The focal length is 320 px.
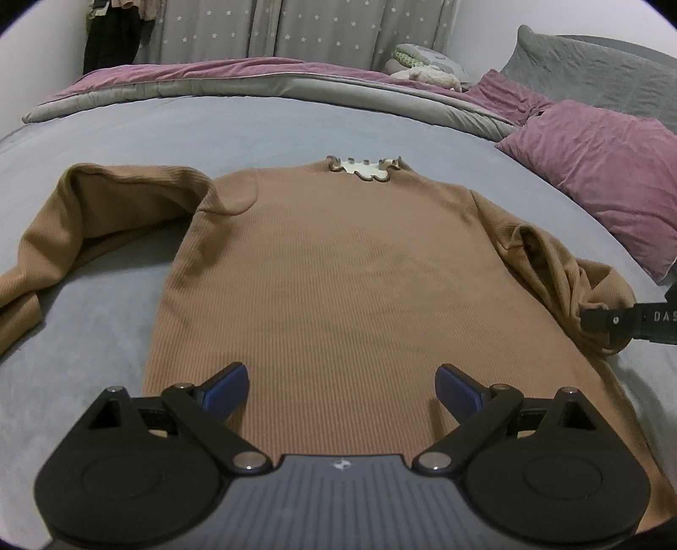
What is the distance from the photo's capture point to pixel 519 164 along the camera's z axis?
741 millimetres

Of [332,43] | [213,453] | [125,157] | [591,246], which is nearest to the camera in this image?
[213,453]

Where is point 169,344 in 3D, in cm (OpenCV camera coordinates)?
(-9.6, 3.1, 15.6)

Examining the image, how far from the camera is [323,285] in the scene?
0.706 ft

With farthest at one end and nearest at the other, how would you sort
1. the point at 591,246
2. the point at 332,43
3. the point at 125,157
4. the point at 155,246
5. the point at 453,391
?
the point at 332,43 > the point at 591,246 > the point at 125,157 > the point at 155,246 > the point at 453,391

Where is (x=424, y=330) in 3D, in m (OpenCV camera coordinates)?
(0.056, 0.027, 0.202)

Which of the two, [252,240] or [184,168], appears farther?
[252,240]

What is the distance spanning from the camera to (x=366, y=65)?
6.126ft

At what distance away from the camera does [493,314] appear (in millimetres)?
225

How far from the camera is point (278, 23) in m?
1.564

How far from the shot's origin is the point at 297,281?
215mm

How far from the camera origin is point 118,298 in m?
0.177

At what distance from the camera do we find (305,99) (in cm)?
79.2

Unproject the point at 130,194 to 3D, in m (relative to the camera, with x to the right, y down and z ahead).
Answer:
(-0.150, -0.068, 0.180)

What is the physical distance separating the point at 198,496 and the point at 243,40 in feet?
8.034

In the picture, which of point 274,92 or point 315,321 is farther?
point 274,92

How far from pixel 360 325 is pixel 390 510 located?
15.2cm

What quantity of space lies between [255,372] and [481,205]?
1.038ft

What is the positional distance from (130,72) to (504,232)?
114.0cm

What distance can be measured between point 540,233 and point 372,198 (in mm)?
182

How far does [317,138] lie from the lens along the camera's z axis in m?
0.500

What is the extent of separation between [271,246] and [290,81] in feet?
2.532

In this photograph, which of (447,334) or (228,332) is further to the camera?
(447,334)
